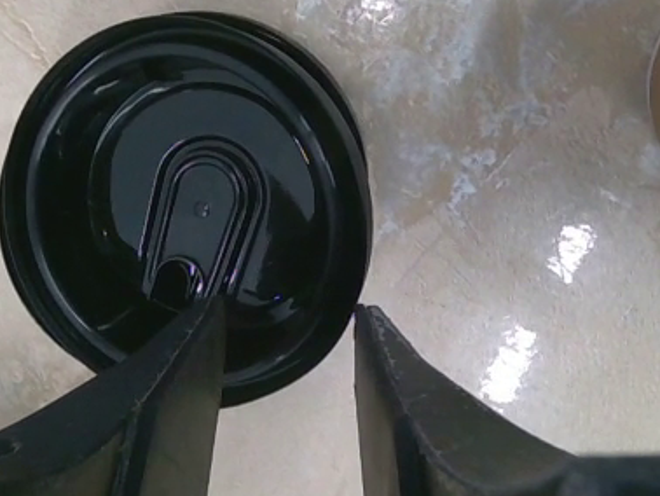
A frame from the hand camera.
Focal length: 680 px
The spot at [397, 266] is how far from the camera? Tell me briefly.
The z-distance from the camera to the spot at [397, 266] is 8.3 in.
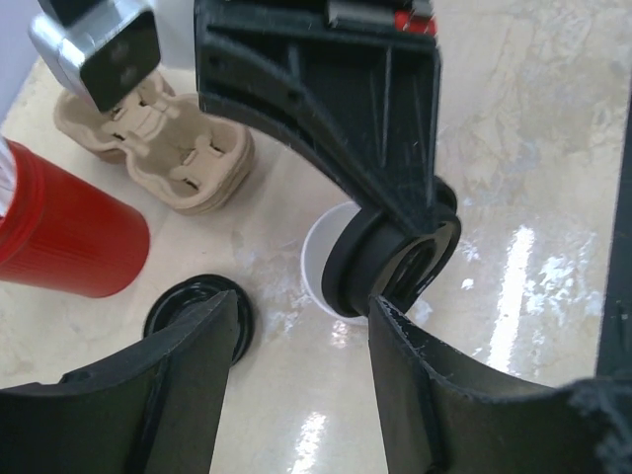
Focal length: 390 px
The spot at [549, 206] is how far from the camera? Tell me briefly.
The z-distance from the camera to the spot at [549, 206] is 13.6 in.
